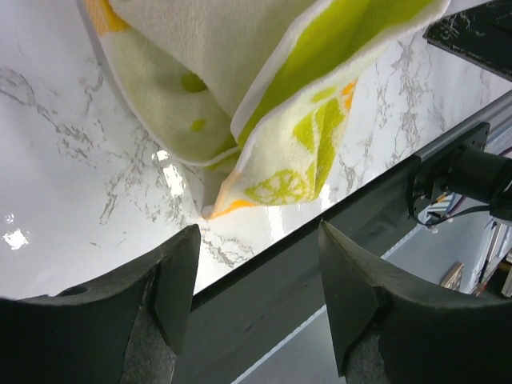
Tell the distance of the fingers tips to the towel at [257, 99]. Give it in cm. Tell me briefly. -> Distance from the fingertips to the towel at [257, 99]: 6.1 cm.
